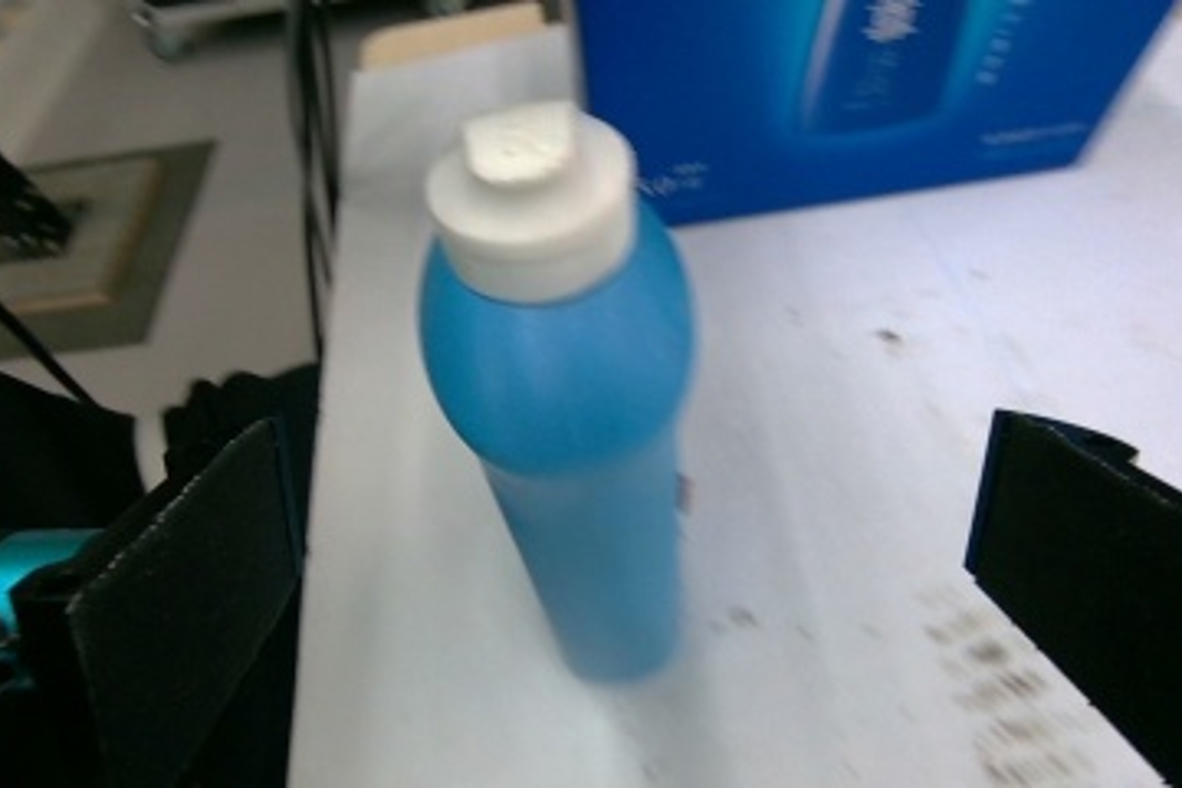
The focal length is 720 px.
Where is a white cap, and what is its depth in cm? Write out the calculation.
Pixel: (526, 192)
Endpoints: (428, 201), (632, 201)
Size in the image = 632 - 428 = 204 px
Real size ~ 3.1 cm
Distance from the camera = focal length * real size / size in the image = 720 * 3.1 / 204 = 10.9 cm
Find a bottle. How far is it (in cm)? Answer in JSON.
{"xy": [556, 333], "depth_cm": 11.4}
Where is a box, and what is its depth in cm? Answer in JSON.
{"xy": [783, 103], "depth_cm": 31.0}
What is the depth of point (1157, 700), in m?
0.071
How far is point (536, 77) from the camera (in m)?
0.459
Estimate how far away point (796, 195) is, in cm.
35.3
